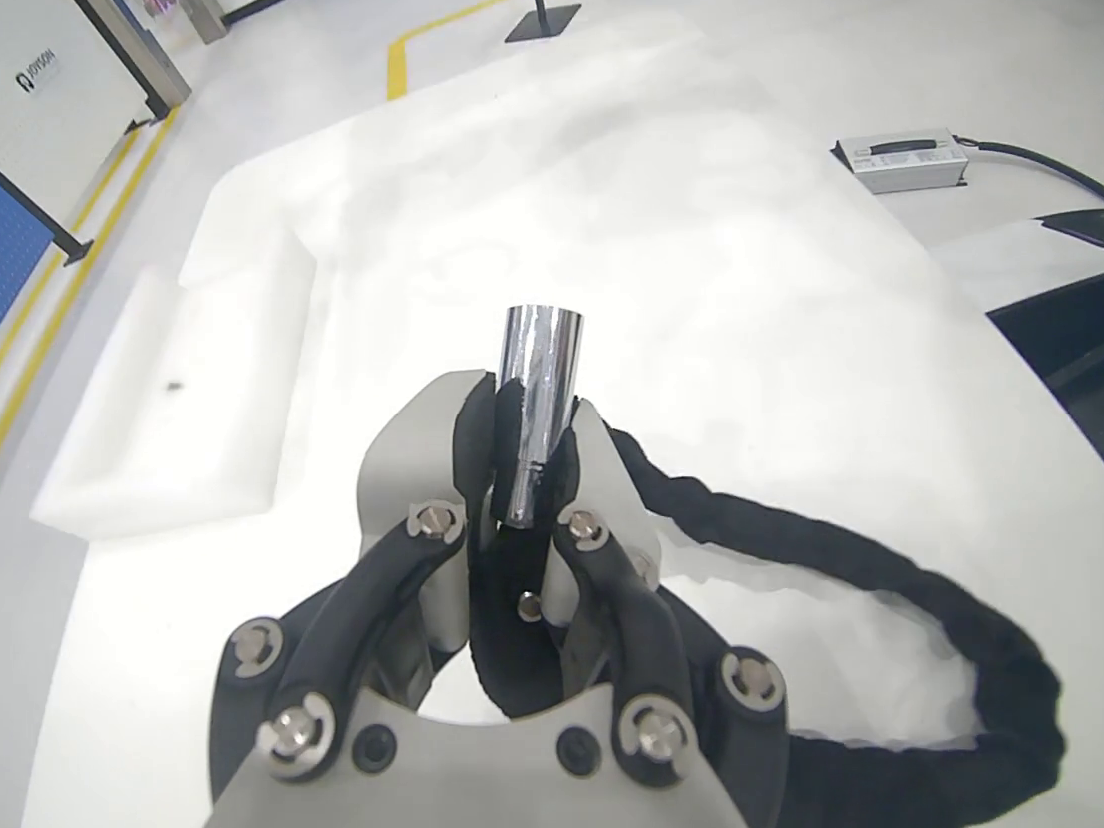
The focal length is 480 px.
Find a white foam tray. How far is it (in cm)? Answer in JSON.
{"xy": [167, 407], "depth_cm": 37.7}
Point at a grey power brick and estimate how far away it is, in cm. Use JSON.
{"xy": [902, 164], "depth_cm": 101.3}
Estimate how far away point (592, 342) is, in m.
0.31
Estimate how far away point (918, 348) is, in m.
0.24
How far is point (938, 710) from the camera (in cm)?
16.7
